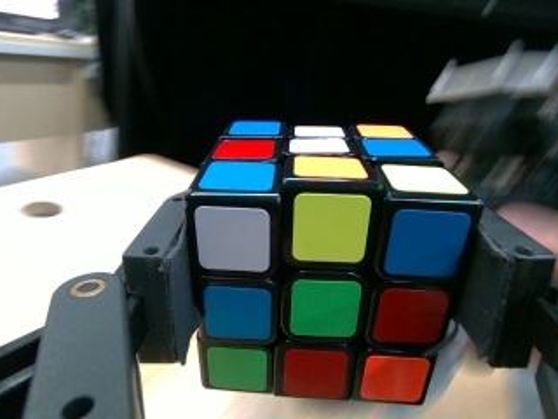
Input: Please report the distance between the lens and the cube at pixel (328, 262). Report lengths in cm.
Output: Close to 8.6 cm.
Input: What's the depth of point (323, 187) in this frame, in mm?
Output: Depth: 80 mm.
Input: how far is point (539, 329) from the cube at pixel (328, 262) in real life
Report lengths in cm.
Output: Estimated: 4.2 cm.
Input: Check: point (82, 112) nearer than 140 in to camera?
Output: Yes.
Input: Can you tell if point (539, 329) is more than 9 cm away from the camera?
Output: No.
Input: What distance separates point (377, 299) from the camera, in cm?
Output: Its depth is about 8.9 cm.
